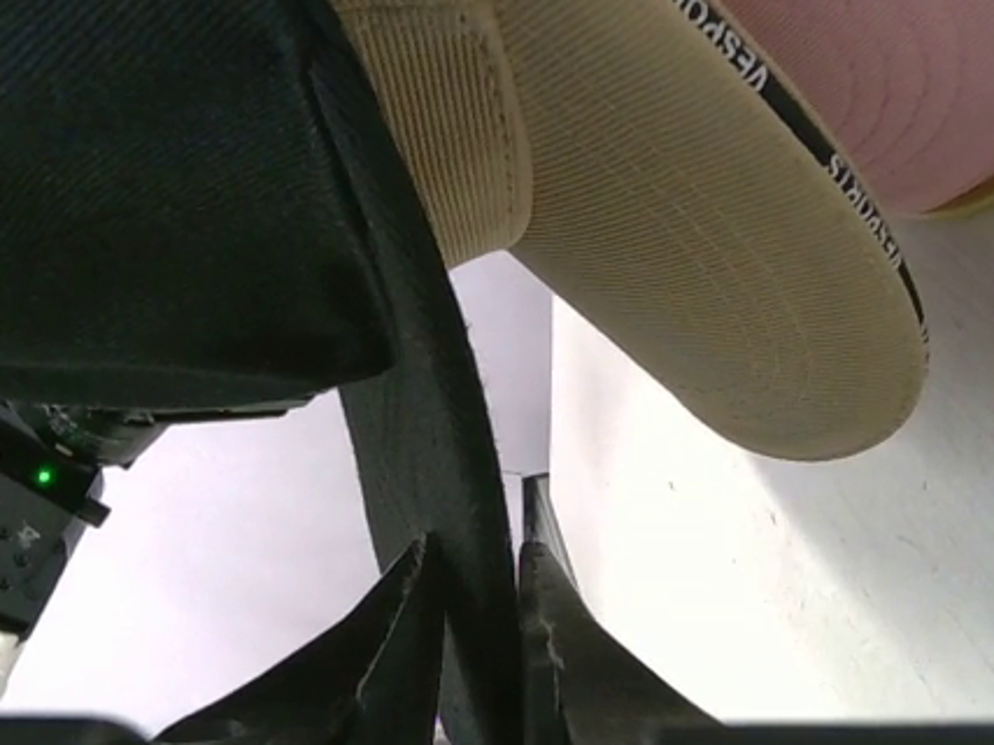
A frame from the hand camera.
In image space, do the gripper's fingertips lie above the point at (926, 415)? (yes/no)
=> no
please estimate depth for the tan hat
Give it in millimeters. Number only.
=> 114
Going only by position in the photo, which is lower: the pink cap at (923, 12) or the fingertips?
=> the fingertips
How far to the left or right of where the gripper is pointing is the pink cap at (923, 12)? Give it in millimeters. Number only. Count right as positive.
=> 61
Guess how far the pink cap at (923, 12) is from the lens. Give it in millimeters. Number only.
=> 123
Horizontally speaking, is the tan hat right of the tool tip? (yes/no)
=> yes
